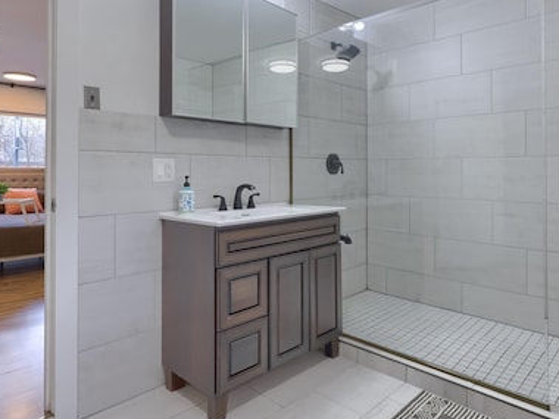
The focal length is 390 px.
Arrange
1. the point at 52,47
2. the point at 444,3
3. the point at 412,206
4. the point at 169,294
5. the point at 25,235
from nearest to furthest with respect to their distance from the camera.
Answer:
the point at 52,47 < the point at 169,294 < the point at 444,3 < the point at 412,206 < the point at 25,235

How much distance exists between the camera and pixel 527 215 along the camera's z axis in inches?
91.5

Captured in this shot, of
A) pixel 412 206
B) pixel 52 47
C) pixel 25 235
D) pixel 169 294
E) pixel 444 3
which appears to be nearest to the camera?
pixel 52 47

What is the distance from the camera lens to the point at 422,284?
3022mm

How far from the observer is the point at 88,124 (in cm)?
177

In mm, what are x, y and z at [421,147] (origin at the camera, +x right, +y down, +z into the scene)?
(1095, -488, 2927)

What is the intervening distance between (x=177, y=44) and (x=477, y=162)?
6.95ft

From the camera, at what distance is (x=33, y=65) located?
508 centimetres

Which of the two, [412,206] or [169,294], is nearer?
[169,294]

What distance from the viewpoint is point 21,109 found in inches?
245

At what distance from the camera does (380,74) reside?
3.02 m

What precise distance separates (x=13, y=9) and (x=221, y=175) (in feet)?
8.83

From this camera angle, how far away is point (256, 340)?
1.94m

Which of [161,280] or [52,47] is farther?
[161,280]

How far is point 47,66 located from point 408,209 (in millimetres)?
2534

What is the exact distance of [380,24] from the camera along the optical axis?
270 centimetres

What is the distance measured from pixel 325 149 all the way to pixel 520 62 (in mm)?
1400

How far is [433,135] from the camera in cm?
288

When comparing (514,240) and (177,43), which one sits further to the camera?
(514,240)

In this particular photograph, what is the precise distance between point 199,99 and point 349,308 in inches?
73.3

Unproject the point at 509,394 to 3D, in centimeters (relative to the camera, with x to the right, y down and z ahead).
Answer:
(107, 85, 188)

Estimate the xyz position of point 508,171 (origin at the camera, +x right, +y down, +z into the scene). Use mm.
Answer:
(1484, -258, 2472)

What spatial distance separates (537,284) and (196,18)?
2652mm
